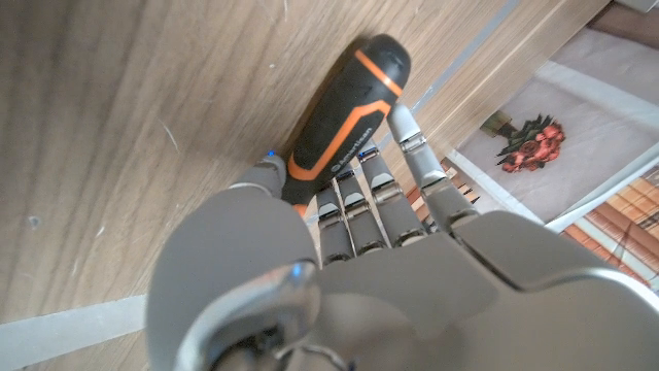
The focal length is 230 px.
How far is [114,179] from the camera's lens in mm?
105

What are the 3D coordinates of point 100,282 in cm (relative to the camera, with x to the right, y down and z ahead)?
(-14.4, 5.4, 14.7)

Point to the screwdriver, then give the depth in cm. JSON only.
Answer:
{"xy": [346, 111], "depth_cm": 11.9}

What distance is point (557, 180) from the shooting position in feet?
1.157

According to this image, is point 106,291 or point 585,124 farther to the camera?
point 585,124

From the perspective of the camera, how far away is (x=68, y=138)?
85 mm

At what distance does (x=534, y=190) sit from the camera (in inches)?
14.42

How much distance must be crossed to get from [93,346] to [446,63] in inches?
14.94

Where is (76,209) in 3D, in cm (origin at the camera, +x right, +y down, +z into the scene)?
(-11.3, 0.8, 10.5)

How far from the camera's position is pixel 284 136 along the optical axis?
0.487 feet

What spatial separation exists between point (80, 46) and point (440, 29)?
19.5cm

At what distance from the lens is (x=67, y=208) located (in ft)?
0.335

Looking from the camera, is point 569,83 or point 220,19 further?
point 569,83

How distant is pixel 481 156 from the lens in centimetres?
41.3

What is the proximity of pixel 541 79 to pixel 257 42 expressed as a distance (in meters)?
0.491

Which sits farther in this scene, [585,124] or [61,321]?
[585,124]

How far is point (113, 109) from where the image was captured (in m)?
0.086

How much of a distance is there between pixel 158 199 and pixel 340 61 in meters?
0.125
